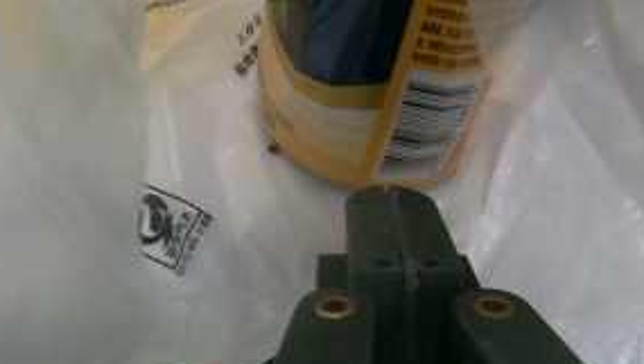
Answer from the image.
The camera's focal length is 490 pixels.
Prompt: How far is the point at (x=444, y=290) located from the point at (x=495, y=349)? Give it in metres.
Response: 0.018 m.

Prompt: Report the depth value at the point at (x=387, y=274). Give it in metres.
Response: 0.078 m.

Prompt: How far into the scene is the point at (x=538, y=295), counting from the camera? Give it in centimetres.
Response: 15.9 cm.

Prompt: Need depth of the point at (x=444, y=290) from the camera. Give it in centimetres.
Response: 7.7 cm.

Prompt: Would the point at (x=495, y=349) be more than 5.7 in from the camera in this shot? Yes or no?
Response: No.

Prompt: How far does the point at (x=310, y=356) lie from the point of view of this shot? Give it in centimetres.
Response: 6.0 cm.

